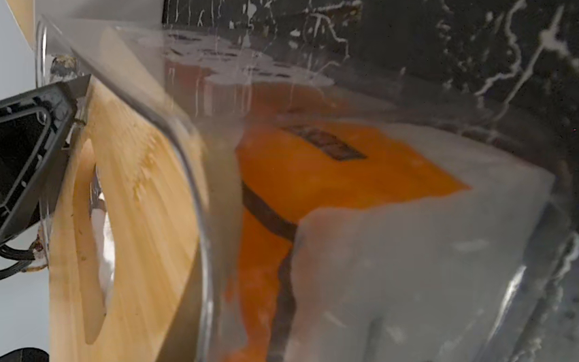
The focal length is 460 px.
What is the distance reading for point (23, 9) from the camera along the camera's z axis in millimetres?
307

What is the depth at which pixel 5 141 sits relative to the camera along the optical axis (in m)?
0.216

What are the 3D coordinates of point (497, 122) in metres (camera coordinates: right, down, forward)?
(0.056, -0.015, 0.151)

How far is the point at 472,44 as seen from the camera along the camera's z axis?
0.156m

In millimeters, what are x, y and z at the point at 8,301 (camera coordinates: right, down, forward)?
(-443, 180, 637)

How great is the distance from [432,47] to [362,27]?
0.032 m

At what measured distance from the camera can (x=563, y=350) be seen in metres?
0.143

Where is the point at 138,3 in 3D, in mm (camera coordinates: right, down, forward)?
(-109, -119, 314)

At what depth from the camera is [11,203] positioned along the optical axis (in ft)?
0.687

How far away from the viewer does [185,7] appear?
303 mm

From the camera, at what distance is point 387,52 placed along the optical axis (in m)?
0.180

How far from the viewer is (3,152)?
215 mm

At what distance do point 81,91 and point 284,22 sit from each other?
104 millimetres

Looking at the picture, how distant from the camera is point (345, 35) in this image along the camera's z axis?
0.194 meters
